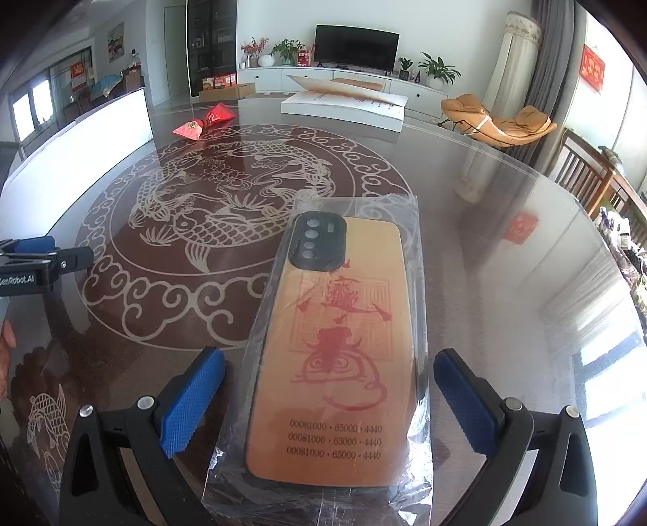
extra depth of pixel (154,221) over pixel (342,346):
6.9 cm
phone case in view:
1
